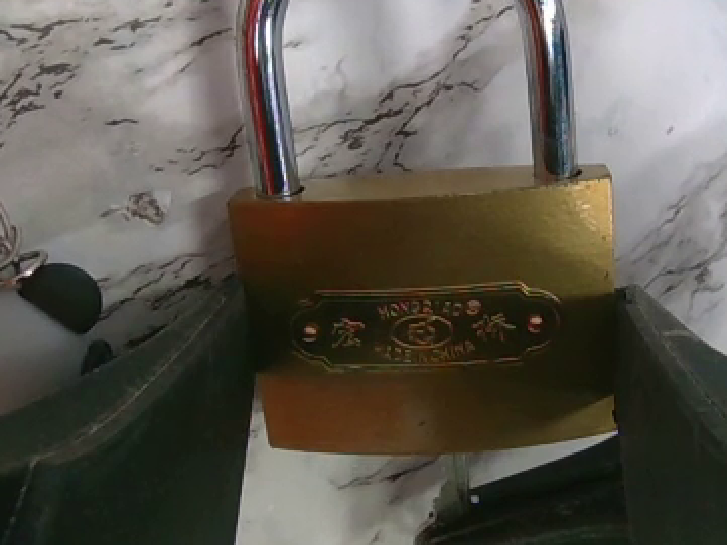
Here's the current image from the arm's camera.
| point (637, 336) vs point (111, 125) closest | point (637, 336) |
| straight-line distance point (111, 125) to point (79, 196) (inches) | 0.5 |
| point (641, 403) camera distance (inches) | 4.5 |
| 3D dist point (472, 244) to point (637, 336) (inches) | 1.2 |
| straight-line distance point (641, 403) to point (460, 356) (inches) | 1.4 |
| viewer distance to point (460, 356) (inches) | 5.5 |
